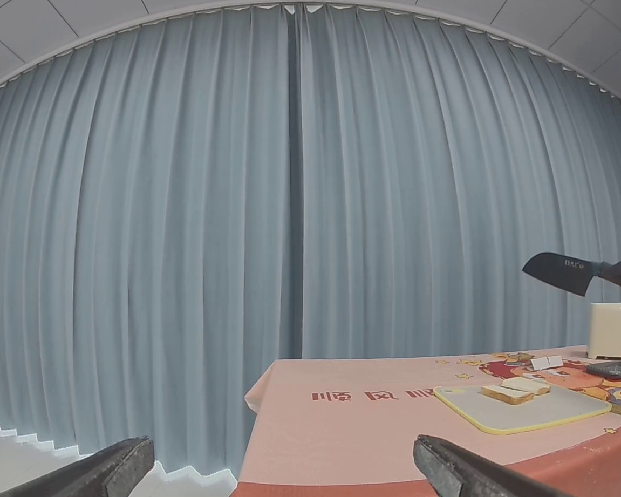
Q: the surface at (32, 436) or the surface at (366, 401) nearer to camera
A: the surface at (366, 401)
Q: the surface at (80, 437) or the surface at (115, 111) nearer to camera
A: the surface at (80, 437)
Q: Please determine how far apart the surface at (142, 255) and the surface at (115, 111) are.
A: 92 centimeters
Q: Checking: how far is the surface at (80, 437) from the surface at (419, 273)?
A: 202 centimeters
